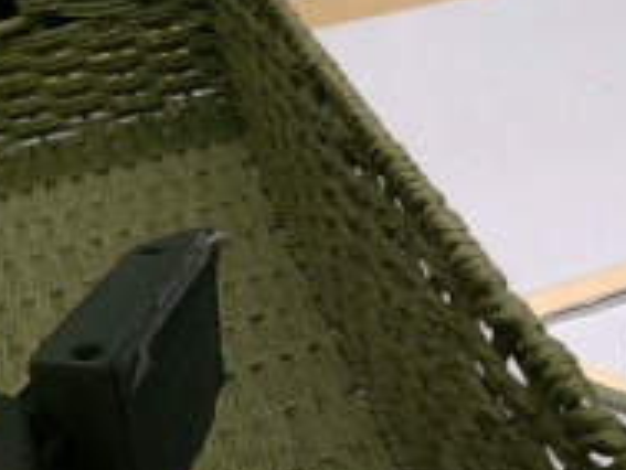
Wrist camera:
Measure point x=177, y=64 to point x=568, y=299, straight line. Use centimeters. approx 23.3 cm
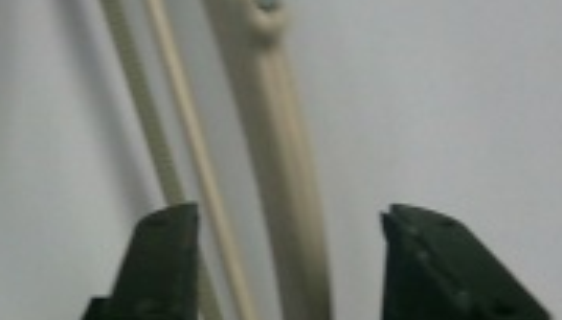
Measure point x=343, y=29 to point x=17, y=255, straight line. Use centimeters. approx 14.5 cm
